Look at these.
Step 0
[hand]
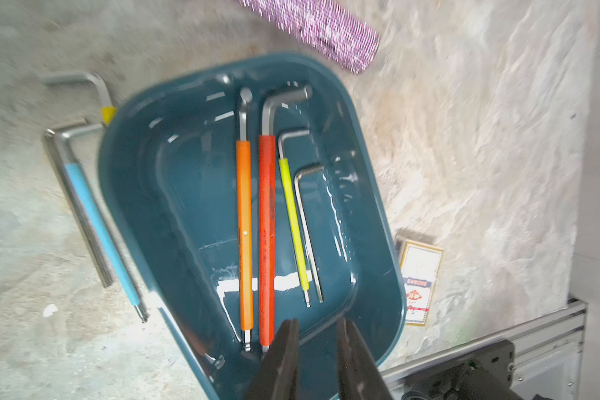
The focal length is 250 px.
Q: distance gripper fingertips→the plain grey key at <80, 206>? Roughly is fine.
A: about 20 centimetres
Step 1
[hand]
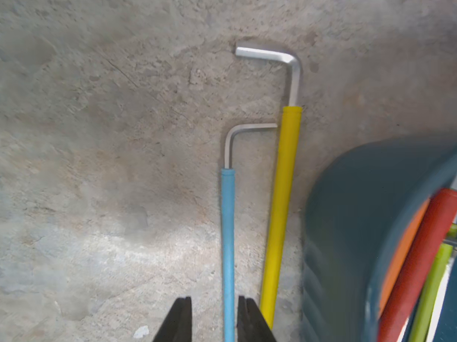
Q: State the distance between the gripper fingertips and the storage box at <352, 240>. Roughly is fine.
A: about 5 centimetres
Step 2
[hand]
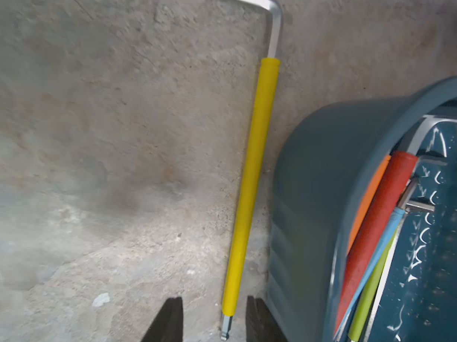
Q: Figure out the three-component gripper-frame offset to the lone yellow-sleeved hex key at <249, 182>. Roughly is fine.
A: 2 centimetres to the right, then 2 centimetres up, then 5 centimetres forward
